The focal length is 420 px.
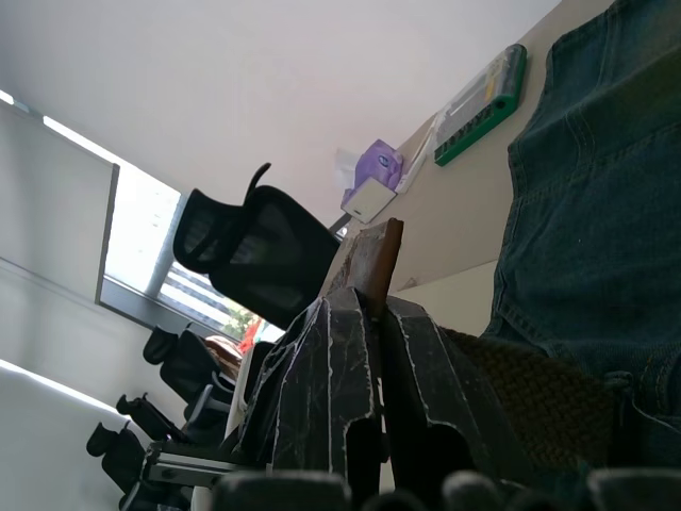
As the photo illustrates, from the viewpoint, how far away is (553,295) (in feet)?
0.905

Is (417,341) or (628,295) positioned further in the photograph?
(628,295)

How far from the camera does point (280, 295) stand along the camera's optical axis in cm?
119.8

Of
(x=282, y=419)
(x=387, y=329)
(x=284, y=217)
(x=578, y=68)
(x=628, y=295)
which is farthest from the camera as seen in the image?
(x=284, y=217)

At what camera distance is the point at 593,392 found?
17.7 centimetres

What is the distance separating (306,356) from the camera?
0.068m

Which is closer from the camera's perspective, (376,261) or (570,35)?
(376,261)

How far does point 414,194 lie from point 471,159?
0.139 metres

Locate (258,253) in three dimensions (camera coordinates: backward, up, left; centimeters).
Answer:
(-116.3, -0.1, 22.9)

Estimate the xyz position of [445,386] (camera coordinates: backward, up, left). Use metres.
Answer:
(-0.063, -0.020, -0.016)

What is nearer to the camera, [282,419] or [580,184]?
[282,419]

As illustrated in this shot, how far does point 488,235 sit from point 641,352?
7.85 inches

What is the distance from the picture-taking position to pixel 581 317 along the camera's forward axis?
9.77 inches

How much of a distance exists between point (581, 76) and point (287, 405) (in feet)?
1.431

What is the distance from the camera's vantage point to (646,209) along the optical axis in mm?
245

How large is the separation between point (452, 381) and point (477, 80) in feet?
1.980

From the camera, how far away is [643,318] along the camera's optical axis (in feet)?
0.700

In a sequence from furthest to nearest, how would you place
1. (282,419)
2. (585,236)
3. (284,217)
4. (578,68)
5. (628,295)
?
(284,217) → (578,68) → (585,236) → (628,295) → (282,419)

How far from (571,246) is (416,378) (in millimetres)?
267

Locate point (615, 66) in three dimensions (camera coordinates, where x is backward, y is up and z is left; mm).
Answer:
(-340, 155, -229)

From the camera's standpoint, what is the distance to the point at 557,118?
34.8 centimetres

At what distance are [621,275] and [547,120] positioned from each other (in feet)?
0.666

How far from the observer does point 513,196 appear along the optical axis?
38.1cm
